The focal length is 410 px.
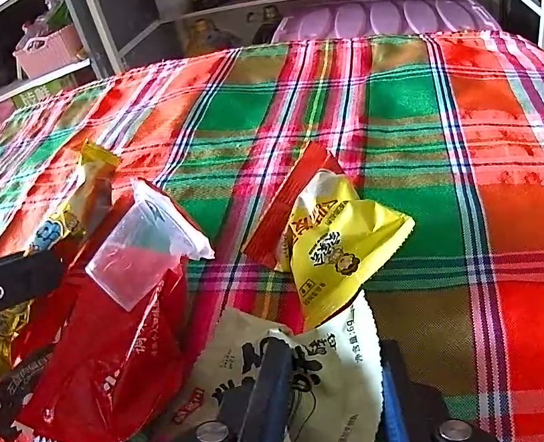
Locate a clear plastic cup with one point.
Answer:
(138, 251)

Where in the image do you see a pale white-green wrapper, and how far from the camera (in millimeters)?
[332,404], 112 millimeters

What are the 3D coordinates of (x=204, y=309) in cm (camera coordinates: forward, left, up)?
(16.2, 2.8, -3.5)

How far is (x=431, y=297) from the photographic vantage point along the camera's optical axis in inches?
5.40

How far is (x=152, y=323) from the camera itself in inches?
5.21

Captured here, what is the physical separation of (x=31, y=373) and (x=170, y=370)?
0.067 metres

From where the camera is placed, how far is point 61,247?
0.183 m

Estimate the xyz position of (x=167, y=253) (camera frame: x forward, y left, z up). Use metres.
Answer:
(0.157, 0.041, -0.012)

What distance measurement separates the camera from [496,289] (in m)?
0.131

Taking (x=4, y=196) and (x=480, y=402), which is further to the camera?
(x=4, y=196)

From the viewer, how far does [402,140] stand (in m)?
0.211

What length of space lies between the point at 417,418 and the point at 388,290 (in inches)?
2.82

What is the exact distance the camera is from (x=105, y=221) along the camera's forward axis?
0.199 m

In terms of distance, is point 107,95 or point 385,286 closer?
point 385,286

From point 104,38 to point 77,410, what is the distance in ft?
3.211

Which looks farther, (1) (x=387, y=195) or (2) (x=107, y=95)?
(2) (x=107, y=95)

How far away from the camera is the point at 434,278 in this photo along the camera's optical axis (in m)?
0.142

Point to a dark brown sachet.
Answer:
(11, 398)

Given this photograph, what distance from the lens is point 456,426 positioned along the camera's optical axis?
7.0 centimetres

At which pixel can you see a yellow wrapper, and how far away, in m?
[338, 257], 0.139 m

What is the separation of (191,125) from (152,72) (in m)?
0.140

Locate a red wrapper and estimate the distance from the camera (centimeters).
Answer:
(111, 364), 14.0 centimeters
